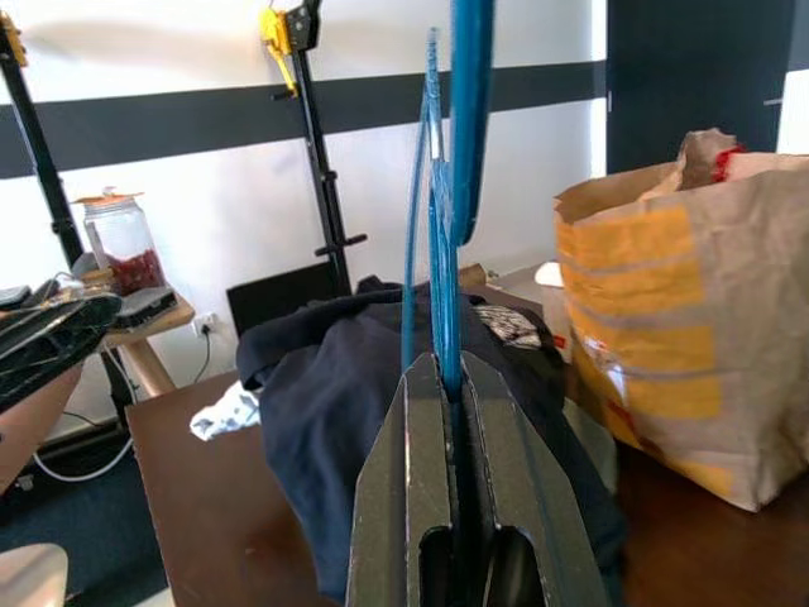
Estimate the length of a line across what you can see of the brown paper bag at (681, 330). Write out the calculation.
Physical span: about 27.2 cm
Opposite edges: (681, 152), (681, 472)
Apparent span = 472 - 152 = 320 px
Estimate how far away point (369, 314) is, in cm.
47.4
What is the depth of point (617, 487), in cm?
43.8
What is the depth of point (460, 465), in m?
0.084
